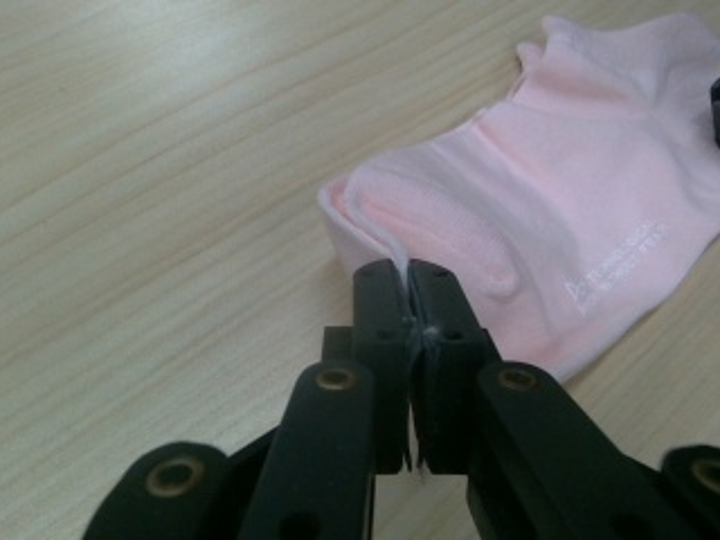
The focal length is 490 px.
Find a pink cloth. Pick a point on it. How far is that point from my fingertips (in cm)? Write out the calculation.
Where the fingertips would meet: at (395, 302), depth: about 11.4 cm
Pink cloth: at (570, 199), depth: about 16.1 cm
Forward = object depth - fingertip depth = 16.1 - 11.4 = 4.7 cm
Right of the fingertips: about 6.2 cm
Down from the fingertips: about -3.1 cm
Total distance = sqrt(forward^2 + right^2 + down^2) = sqrt(4.7^2 + 6.2^2 + (-3.1)^2) = 8.4 cm
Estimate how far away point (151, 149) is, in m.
0.167
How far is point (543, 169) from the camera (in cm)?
16.5
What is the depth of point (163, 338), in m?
0.141
